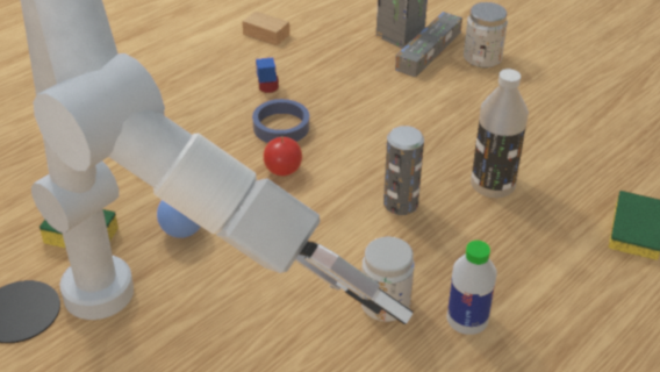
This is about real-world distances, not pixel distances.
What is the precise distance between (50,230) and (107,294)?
15.8 cm

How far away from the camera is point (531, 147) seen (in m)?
1.459

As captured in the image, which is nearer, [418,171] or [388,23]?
[418,171]

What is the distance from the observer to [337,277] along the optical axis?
724 millimetres

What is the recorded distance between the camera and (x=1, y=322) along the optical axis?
3.865 feet

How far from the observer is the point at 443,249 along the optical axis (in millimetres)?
1283

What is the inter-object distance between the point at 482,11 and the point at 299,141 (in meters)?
0.421

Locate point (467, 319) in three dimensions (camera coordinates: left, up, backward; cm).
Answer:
(-17.6, -17.0, -114.8)

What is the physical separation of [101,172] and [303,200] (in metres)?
0.363

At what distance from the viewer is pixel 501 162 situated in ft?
4.325

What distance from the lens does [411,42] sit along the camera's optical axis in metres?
1.632

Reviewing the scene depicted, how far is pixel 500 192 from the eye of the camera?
1.358 metres

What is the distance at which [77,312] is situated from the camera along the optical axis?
117.7 cm

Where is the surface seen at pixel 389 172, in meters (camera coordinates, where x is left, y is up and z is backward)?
(-0.086, 0.019, -1.288)

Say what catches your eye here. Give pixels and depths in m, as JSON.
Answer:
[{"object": "jar", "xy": [486, 34], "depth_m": 1.579}]

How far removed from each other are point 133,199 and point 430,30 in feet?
2.127
